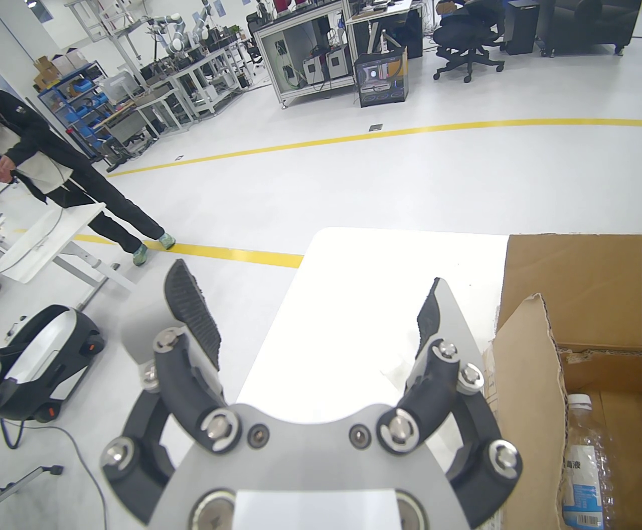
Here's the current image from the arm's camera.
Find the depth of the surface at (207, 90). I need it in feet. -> I'd say 12.6 feet.
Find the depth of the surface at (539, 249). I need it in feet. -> I'd say 0.8 feet.
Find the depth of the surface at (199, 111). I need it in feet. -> I'd say 13.0 feet.
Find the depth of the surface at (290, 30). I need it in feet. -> I'd say 8.6 feet.
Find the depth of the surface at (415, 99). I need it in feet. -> I'd say 7.5 feet.
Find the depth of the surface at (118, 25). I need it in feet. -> I'd say 12.1 feet.
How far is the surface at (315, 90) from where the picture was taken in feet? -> Roughly 9.3 feet from the viewpoint.
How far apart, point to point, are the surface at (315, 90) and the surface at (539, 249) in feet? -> Estimated: 11.1 feet.
